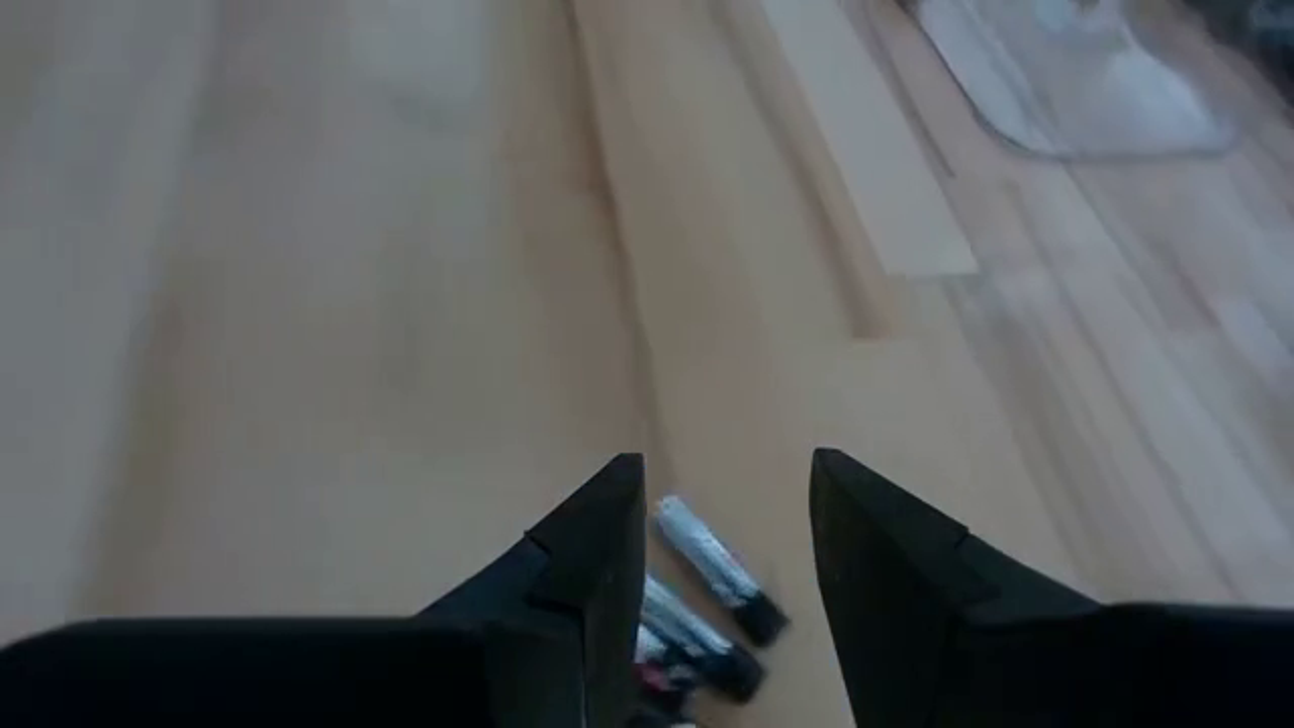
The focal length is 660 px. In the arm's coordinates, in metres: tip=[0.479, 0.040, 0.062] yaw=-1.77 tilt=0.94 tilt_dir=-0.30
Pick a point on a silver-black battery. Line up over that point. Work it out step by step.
Silver-black battery: pixel (734, 587)
Where the gripper would land: (657, 582)
Error right in the picture ≈ 0.019 m
Error up in the picture ≈ -0.001 m
Picture right, in the arm's axes = (cos(yaw), sin(yaw)) = (cos(-1.77), sin(-1.77)) = (-0.198, -0.980)
Picture up, in the arm's axes = (-sin(yaw), cos(yaw)) = (0.980, -0.198)
Move = error right × picture right + error up × picture up = 0.019 × (-0.198, -0.980) + (-0.001) × (0.980, -0.198) = (-0.005, -0.018) m
Target = tip + move = (0.479, 0.040) + (-0.005, -0.018) = (0.474, 0.022) m
Distance to move = √((-0.005)² + (-0.018)²) = 0.019 m
Lined up to begin with (within 0.02 m)? 0.019 < 0.02, so yes
